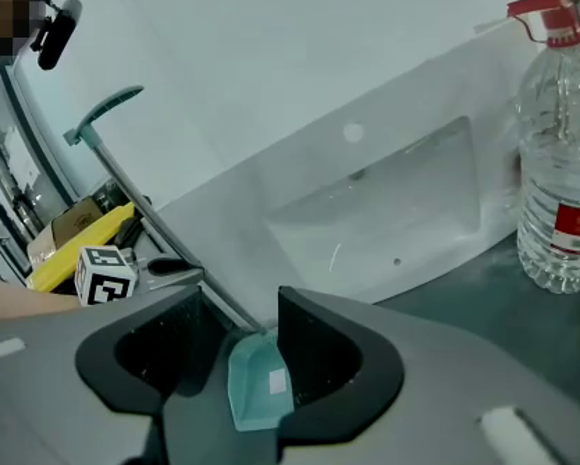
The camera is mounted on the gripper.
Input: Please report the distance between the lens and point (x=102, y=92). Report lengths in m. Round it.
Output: 0.39m.
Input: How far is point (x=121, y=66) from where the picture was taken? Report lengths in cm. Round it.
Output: 35cm.
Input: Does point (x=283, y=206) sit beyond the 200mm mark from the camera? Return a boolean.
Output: True
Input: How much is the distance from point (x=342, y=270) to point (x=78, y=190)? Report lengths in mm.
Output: 1615mm.
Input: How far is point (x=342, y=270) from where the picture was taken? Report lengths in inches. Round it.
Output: 21in.
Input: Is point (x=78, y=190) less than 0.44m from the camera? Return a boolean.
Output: False
